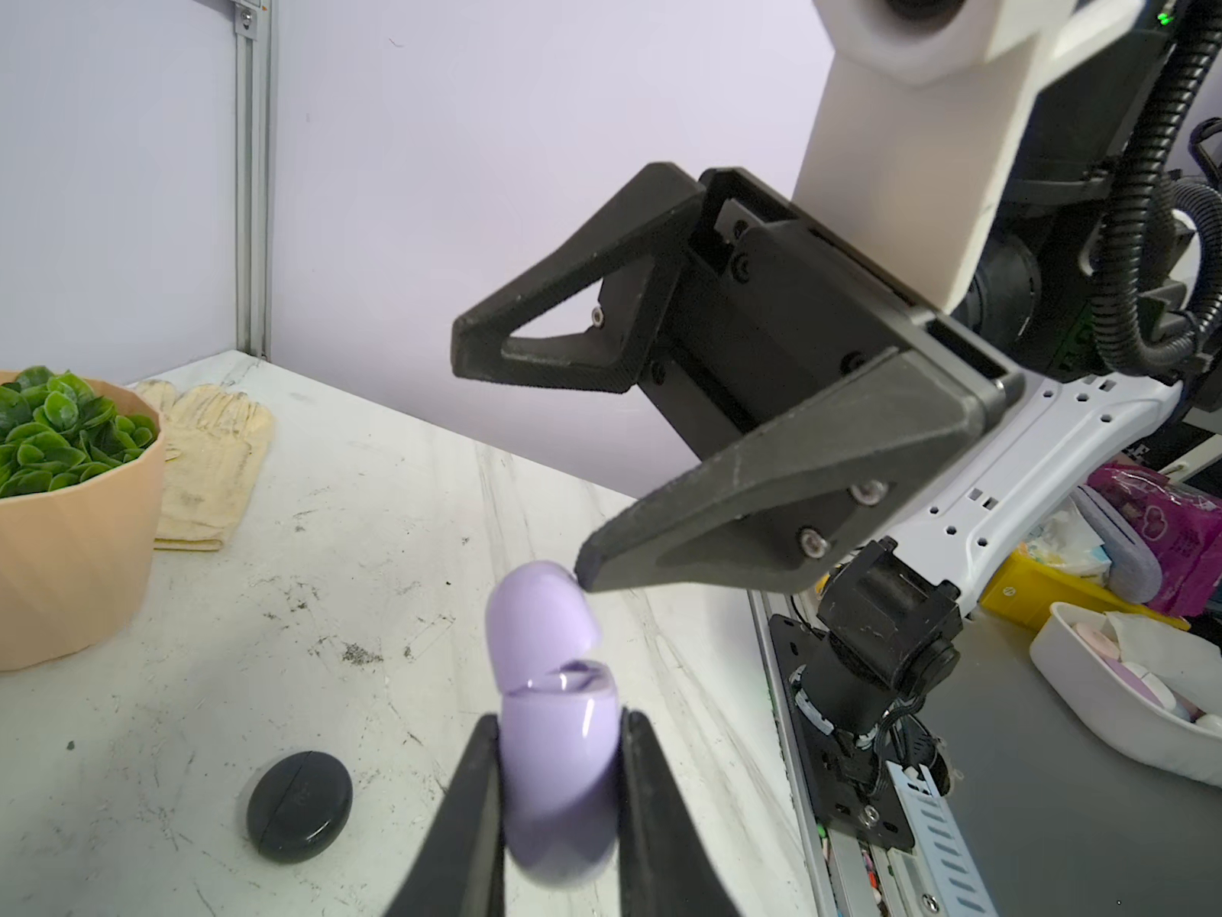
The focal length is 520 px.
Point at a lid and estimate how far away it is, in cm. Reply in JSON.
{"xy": [540, 619], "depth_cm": 9.3}
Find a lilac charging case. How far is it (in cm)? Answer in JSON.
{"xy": [560, 695], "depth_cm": 8.3}
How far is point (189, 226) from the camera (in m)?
0.602
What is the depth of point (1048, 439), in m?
0.355
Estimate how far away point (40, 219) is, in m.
0.453
